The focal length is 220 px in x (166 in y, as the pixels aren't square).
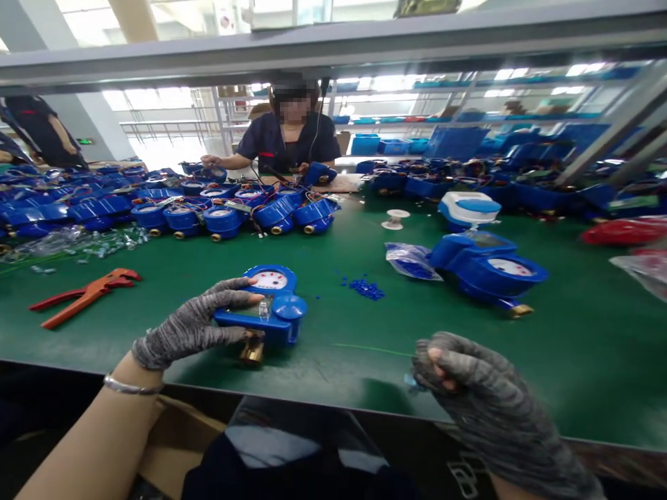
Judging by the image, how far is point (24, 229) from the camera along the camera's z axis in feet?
1.432

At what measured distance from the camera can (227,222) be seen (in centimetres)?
50.6

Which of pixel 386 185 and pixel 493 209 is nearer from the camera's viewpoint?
pixel 493 209

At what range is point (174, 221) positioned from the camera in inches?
19.16

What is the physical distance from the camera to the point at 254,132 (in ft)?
3.438

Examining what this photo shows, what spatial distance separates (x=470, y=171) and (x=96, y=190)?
143.7 centimetres

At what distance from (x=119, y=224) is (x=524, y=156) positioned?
1464mm

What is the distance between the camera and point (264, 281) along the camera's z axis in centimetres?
32.4

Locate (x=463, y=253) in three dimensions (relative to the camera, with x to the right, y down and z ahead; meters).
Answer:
(0.216, 0.008, 0.454)

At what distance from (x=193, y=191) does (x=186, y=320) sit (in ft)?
2.228

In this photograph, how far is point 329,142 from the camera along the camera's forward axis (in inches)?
50.48

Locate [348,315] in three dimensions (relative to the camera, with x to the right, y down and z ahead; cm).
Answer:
(2.6, 18.4, 48.5)

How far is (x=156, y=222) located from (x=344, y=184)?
31.24 inches

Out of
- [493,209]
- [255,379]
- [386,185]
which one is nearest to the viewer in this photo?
[255,379]

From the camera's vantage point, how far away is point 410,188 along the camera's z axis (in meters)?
0.911

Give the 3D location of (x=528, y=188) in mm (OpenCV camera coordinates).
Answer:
(591, -260, 879)

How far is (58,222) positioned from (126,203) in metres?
0.220

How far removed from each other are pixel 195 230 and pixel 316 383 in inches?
20.18

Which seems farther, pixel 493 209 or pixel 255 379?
pixel 493 209

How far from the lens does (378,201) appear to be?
0.947 metres

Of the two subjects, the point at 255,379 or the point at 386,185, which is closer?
the point at 255,379

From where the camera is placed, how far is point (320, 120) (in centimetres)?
117.4

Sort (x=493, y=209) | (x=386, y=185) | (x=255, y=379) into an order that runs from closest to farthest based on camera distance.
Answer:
1. (x=255, y=379)
2. (x=493, y=209)
3. (x=386, y=185)
